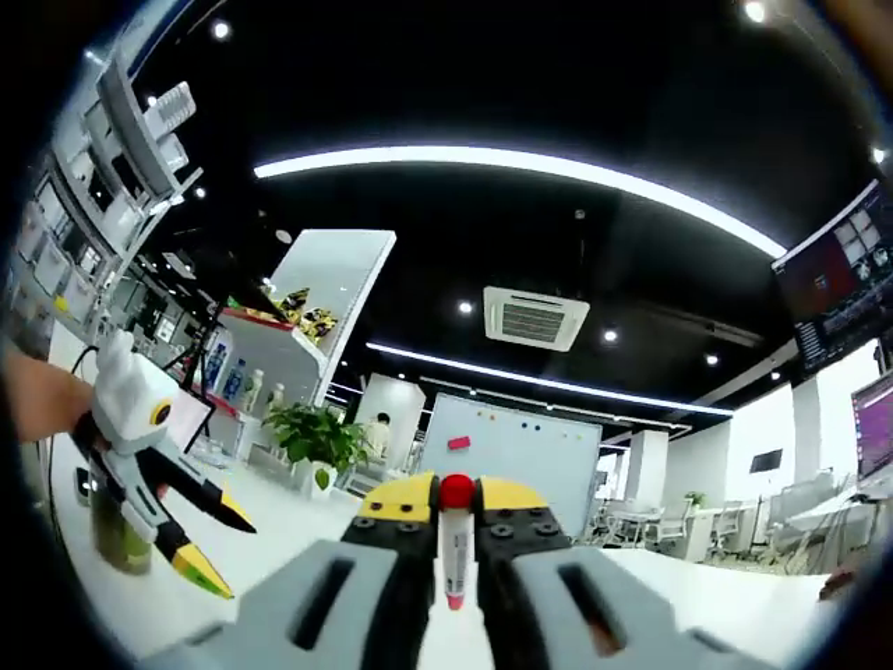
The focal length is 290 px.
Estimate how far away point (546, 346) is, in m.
3.129
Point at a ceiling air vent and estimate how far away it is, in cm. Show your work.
Location: (519, 317)
Endpoints: (485, 311), (580, 327)
Size in pixels = √((580 - 485)² + (327 - 311)²) = 96 px
Actual size ≈ 93.0 cm
Distance from the camera = focal length · actual size / size in pixels = 290 · 93.0 / 96 = 280.9 cm
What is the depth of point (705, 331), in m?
2.848
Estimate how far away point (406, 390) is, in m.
5.436
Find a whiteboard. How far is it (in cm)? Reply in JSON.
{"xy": [540, 452], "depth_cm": 132.6}
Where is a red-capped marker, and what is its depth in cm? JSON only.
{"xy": [456, 487], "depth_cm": 10.1}
